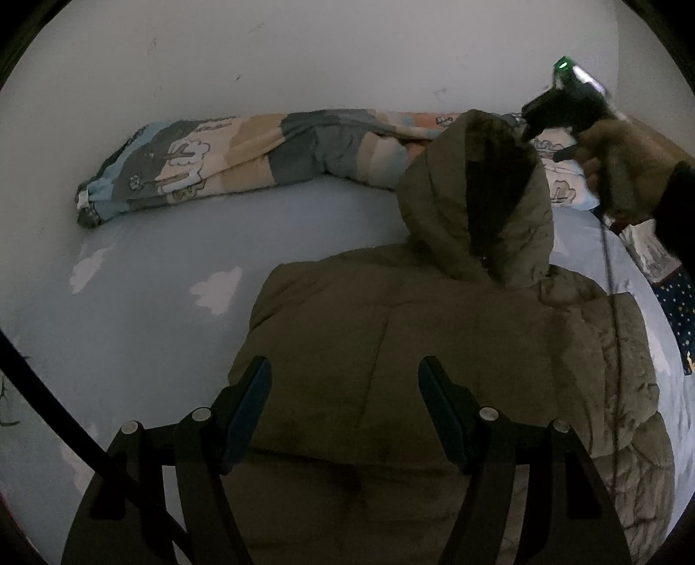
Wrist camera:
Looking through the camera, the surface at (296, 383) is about 0.16 m away.
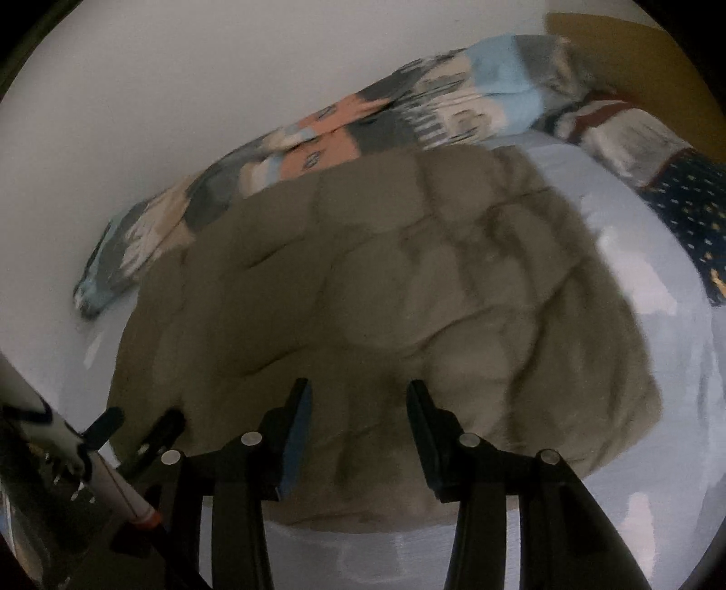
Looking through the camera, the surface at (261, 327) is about 0.17 m away.
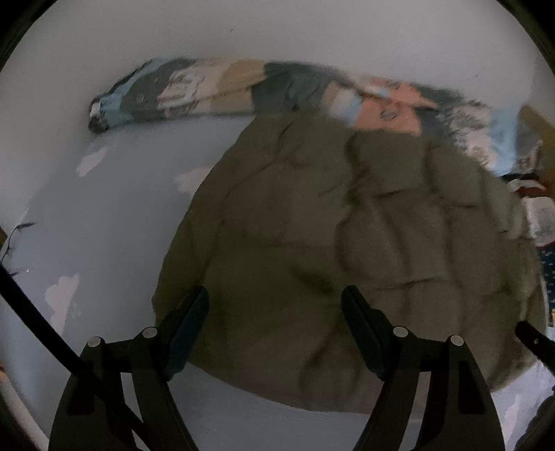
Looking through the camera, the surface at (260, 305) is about 0.13 m away.
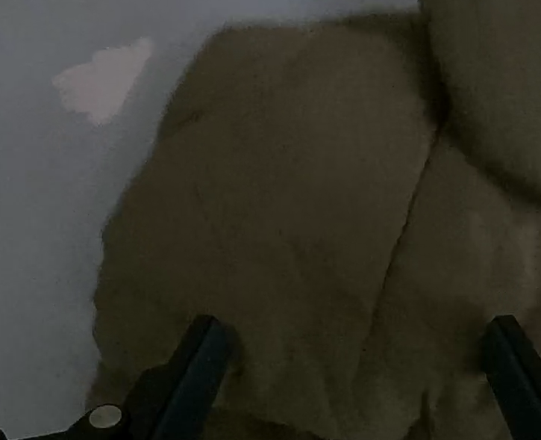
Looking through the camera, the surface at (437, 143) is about 0.15 m away.
